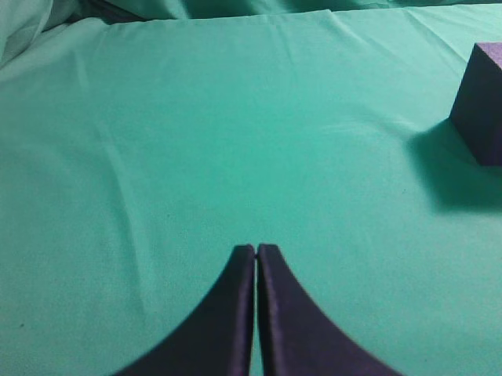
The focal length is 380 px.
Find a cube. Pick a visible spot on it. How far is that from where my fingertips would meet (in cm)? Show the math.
Where the fingertips would meet: at (258, 276), depth ≈ 12.0 cm
Cube: at (480, 102), depth ≈ 33.2 cm
Ahead = object depth - fingertip depth = 33.2 - 12.0 = 21.2 cm
Right of the fingertips ≈ 19.3 cm
Down from the fingertips ≈ -9.4 cm
Total distance = √(ahead² + right² + down²) = √(21.2² + 19.3² + (-9.4)²) = 30.2 cm
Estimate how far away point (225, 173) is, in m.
0.34
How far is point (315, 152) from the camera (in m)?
0.36
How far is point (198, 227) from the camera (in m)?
0.30
